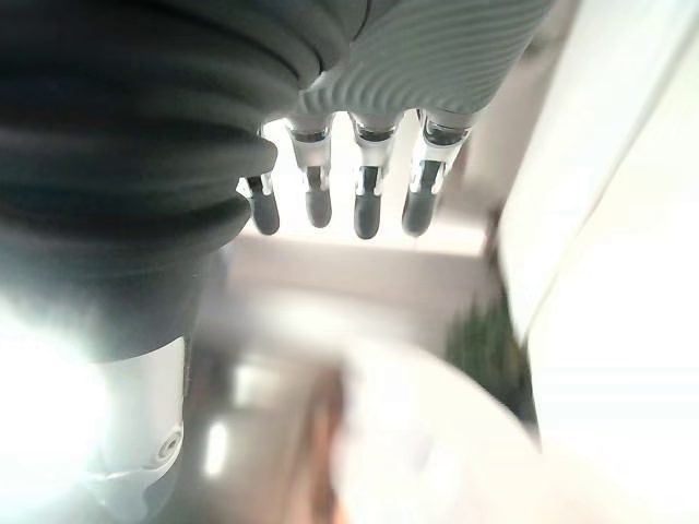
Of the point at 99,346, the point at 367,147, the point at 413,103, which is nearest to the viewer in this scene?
the point at 99,346

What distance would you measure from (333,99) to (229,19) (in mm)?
50

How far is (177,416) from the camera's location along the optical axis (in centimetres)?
8.5

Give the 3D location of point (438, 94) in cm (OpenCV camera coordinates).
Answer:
(2.7, -4.8, 9.0)

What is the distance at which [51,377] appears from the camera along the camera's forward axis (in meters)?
0.065

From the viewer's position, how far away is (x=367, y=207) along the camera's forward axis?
17.5 cm

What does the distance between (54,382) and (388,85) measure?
96 millimetres

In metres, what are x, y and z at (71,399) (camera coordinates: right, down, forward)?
(-0.052, 0.024, 0.069)

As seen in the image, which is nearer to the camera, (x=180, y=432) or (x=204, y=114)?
(x=204, y=114)

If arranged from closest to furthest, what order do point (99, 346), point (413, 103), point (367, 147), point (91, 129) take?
point (91, 129) → point (99, 346) → point (413, 103) → point (367, 147)

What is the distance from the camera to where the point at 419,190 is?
0.158 m

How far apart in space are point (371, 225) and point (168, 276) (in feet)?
0.442

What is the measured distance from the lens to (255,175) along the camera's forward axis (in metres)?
0.071

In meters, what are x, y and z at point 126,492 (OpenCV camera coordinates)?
(-0.054, 0.055, 0.090)

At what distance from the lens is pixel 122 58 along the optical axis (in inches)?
1.61

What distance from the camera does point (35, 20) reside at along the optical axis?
38 millimetres

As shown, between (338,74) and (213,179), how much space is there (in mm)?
44

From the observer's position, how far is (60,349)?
6.3 cm

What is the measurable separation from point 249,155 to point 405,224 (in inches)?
4.94

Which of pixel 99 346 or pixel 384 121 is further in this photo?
pixel 384 121

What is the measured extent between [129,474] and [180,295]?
55 millimetres

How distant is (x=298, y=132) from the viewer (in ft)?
0.411

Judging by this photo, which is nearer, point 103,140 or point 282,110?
point 103,140
